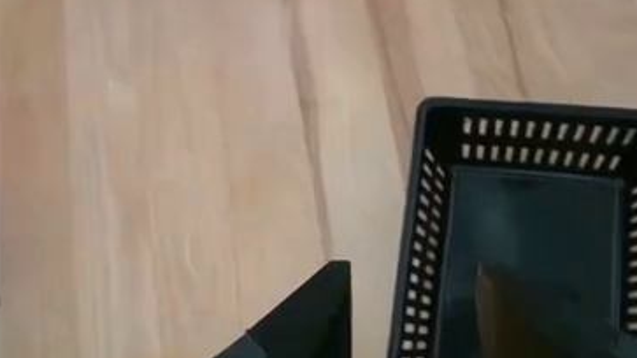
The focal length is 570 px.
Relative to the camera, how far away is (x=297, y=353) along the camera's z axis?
67 millimetres

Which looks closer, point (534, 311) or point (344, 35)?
point (534, 311)

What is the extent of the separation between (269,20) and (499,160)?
0.156 m

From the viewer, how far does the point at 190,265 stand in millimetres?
305

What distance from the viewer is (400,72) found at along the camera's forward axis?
0.307 meters

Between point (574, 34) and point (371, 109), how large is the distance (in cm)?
11.4

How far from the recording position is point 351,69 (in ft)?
1.028

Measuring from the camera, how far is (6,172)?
347 millimetres

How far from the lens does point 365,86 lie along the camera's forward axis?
1.014 ft

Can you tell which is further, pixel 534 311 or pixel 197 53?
pixel 197 53

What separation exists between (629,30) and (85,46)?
31.1cm

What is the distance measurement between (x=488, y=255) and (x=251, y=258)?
4.74 inches

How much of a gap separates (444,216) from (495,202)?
0.086 ft

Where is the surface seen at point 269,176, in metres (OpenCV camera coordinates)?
(-0.026, -0.001, 0.308)

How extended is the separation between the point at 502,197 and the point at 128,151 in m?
0.207

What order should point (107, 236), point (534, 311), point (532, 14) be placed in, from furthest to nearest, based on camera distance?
1. point (107, 236)
2. point (532, 14)
3. point (534, 311)

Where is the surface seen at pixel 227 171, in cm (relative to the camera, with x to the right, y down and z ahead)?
(-4.9, -0.4, 31.5)

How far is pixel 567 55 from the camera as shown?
0.945 feet

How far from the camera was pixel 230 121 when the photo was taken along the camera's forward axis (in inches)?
12.67

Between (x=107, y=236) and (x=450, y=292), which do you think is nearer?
(x=450, y=292)

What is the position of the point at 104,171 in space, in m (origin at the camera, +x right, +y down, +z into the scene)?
(-0.121, -0.004, 0.332)

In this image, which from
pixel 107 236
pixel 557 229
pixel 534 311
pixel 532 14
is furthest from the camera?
pixel 107 236

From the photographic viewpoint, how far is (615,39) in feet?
0.933
